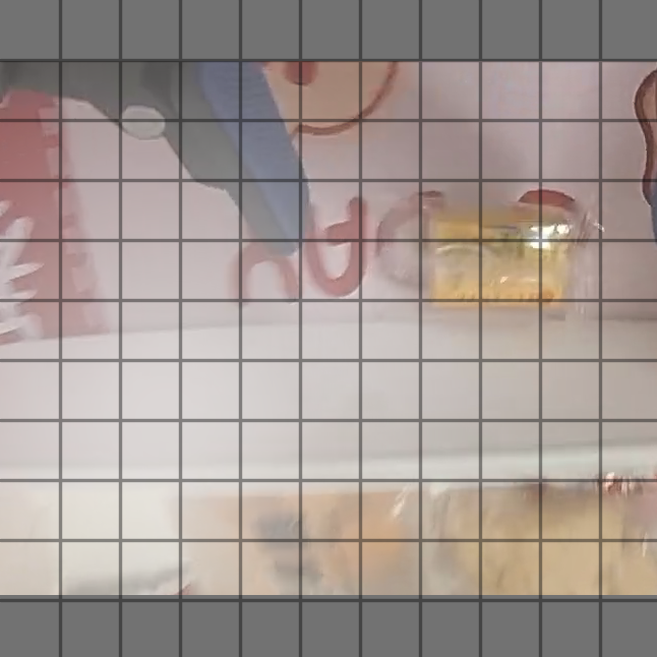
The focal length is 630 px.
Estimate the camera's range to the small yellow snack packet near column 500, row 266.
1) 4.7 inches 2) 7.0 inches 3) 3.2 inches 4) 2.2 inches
2
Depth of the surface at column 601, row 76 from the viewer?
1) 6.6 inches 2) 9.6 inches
1
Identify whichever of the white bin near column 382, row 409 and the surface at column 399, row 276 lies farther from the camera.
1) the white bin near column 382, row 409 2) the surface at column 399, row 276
2
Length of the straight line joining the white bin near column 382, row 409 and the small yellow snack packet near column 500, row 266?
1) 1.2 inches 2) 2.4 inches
2
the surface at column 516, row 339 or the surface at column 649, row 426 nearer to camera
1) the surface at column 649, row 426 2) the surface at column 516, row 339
1
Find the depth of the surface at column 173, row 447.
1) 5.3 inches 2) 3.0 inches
1
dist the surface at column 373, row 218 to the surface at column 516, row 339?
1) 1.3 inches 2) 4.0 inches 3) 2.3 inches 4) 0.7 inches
3
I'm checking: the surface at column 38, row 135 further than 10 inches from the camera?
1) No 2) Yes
1
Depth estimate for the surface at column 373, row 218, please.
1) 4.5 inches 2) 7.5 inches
2
